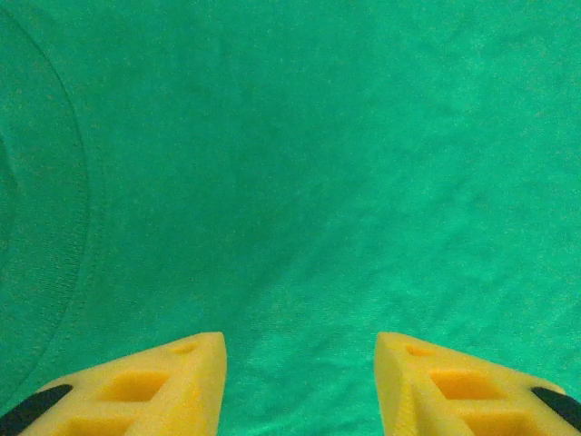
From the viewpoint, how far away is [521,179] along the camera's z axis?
0.530 feet

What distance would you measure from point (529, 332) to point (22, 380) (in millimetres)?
199

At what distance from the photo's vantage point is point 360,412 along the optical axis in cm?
13.7

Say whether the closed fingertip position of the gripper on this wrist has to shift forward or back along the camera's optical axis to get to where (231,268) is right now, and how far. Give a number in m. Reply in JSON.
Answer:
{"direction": "forward", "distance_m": 0.035}

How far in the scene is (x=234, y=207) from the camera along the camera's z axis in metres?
0.129

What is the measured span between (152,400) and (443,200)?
5.18 inches

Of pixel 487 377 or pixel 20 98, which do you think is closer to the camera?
pixel 487 377

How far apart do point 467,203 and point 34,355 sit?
17.1 cm

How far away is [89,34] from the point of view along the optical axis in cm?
11.7

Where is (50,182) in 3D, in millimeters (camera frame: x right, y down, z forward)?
(-79, -12, 114)

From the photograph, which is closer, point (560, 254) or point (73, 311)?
point (73, 311)

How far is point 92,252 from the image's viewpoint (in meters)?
0.116

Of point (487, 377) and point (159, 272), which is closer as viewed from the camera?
point (487, 377)

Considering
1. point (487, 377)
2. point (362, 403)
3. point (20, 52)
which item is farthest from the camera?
point (362, 403)

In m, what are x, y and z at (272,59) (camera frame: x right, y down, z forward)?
(-0.008, -0.059, 0.133)

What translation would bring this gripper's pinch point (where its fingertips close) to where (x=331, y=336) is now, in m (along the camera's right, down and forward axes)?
(0.013, 0.010, 0.043)

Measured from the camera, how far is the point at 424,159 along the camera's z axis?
148 mm

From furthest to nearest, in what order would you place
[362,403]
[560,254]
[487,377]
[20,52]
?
[560,254] > [362,403] > [20,52] > [487,377]

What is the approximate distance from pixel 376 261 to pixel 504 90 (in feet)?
0.323

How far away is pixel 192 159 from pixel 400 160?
3.23 inches

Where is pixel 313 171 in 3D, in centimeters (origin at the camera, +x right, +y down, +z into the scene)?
(0.7, -1.8, 13.6)

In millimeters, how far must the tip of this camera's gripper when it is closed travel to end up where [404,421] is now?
31

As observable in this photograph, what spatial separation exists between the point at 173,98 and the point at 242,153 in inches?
1.18

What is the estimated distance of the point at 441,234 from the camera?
15.0 centimetres

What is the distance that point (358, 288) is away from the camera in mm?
139

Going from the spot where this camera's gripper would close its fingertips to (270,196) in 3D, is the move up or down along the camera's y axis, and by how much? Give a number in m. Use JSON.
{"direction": "up", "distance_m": 0.043}

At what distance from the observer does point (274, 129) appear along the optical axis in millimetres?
133
